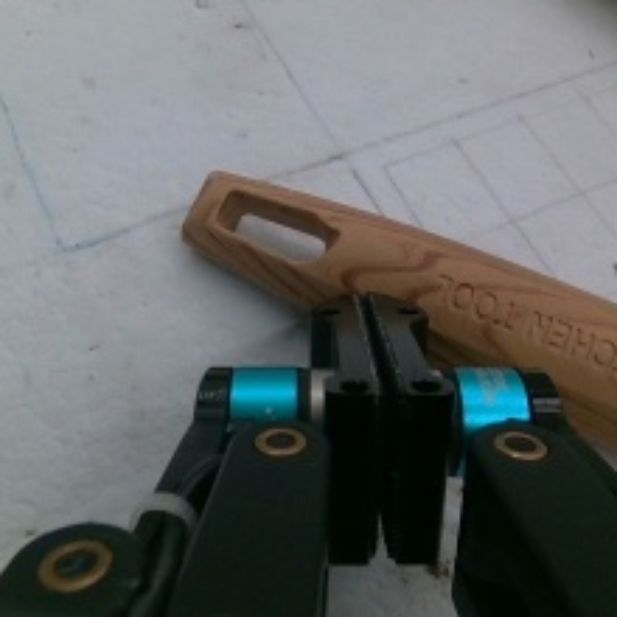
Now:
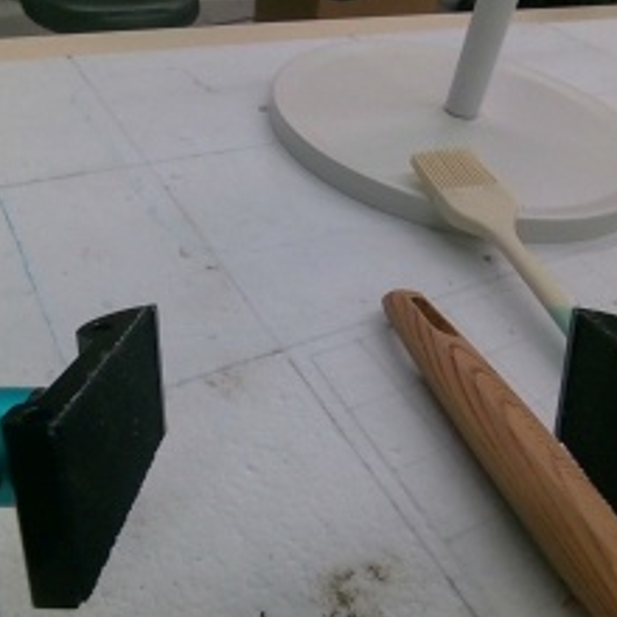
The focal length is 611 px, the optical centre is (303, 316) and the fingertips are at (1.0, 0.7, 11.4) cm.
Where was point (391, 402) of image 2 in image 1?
[500, 239]
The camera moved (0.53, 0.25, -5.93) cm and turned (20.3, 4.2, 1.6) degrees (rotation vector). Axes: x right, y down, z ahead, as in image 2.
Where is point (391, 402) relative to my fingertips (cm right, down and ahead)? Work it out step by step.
Match in image 1: (500, 239)
Lens distortion: small
With the camera's turn undone = (500, 239) rotated by (-20.3, -4.2, -1.6) degrees = (455, 453)
Shift in x = 455 - 391 = 64 px
Pixels from centre = 455 - 303 = 152 px
Depth = (focal length * move right - pixels from centre * move ahead) / shift = (611 * 0.53 - 152 * (-5.93)) / 64 = (323.83 - (-901.36)) / 64 = 1225.19 / 64 = 19.1 cm
Right of the camera = (x - centre x) * depth / focal length = (391 - 303) * 19.1 / 611 = 2.8 cm
Down from the camera = (y - centre y) * depth / focal length = (402 - 316) * 19.1 / 611 = 2.7 cm
From the fingertips = (right, down, depth) - fingertips = (2.8, 2.7, 19.1) - (1.0, 0.7, 11.4) = (1.8, 2.0, 7.7) cm
Between the fingers? no
